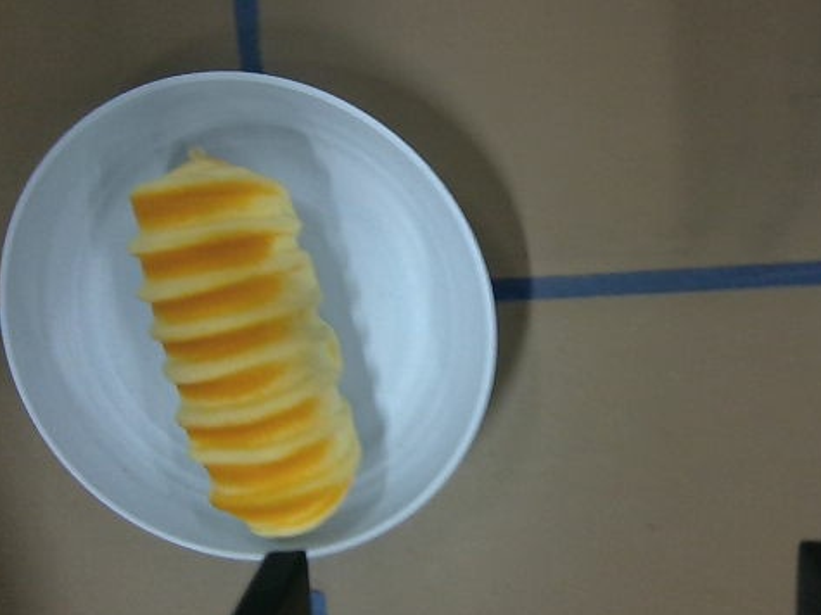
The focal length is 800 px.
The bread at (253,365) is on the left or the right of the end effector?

left

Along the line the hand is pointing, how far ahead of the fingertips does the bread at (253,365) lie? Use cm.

14.0

